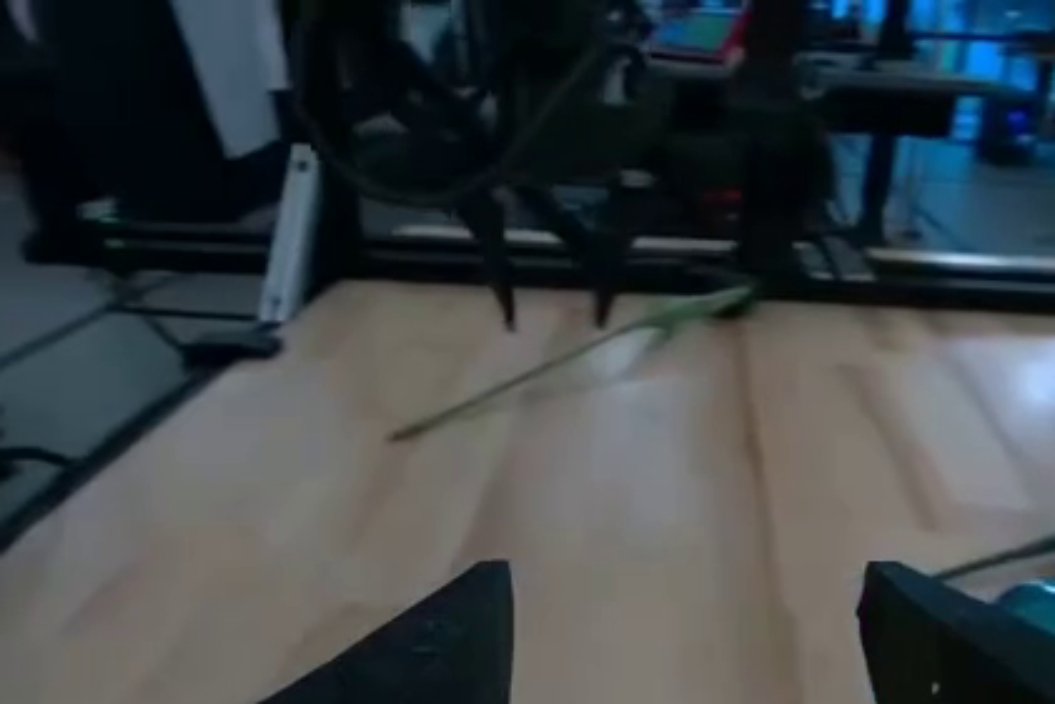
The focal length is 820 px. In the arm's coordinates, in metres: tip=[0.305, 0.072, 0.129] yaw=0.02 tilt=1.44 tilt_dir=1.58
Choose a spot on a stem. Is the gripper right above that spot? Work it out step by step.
Stem: at (567, 357)
Spot straight below the gripper: below the picture
Gap right in the picture ≈ -0.043 m
Gap up in the picture ≈ 0.419 m
Picture right, in the arm's axes = (cos(yaw), sin(yaw)) = (cos(0.02), sin(0.02)) = (1.000, 0.020)
Picture up, in the arm's axes = (-sin(yaw), cos(yaw)) = (-0.020, 1.000)
Move = gap right × picture right + gap up × picture up = -0.043 × (1.000, 0.020) + 0.419 × (-0.020, 1.000) = (-0.051, 0.418) m
Target = tip + move = (0.305, 0.072) + (-0.051, 0.418) = (0.254, 0.490) m
Length of the move = √((-0.051)² + 0.418²) = 0.421 m
Lined up (within 0.02 m)? 0.421 ≥ 0.02, so no
